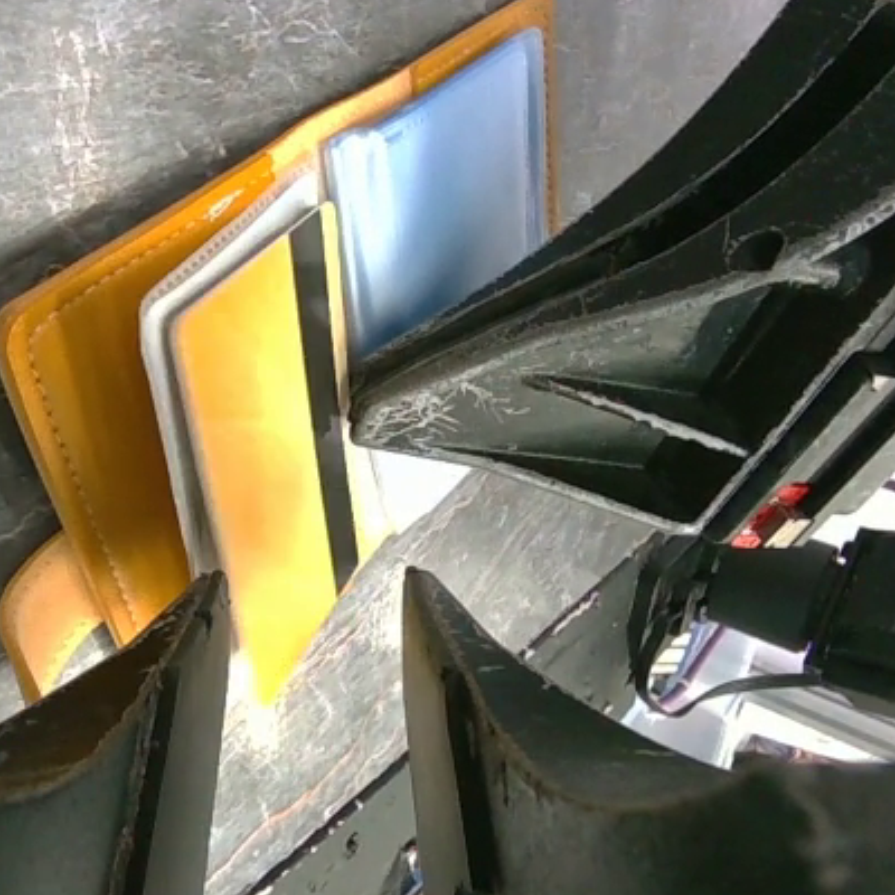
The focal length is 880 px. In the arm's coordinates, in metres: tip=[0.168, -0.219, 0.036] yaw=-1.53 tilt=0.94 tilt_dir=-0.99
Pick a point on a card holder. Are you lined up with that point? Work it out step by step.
Card holder: at (66, 341)
Going straight down, the gripper lands at: (234, 559)
Error right in the image ≈ -0.027 m
Error up in the image ≈ 0.046 m
Image right, in the arm's axes = (cos(yaw), sin(yaw)) = (cos(-1.53), sin(-1.53)) = (0.041, -0.999)
Image up, in the arm's axes = (-sin(yaw), cos(yaw)) = (0.999, 0.041)
Move = error right * image right + error up * image up = -0.027 * (0.041, -0.999) + 0.046 * (0.999, 0.041) = (0.045, 0.029) m
Target = tip + move = (0.168, -0.219) + (0.045, 0.029) = (0.213, -0.190) m
Length of the move = sqrt(0.045^2 + 0.029^2) = 0.054 m
Lined up (within 0.02 m)? 0.054 >= 0.02, so no
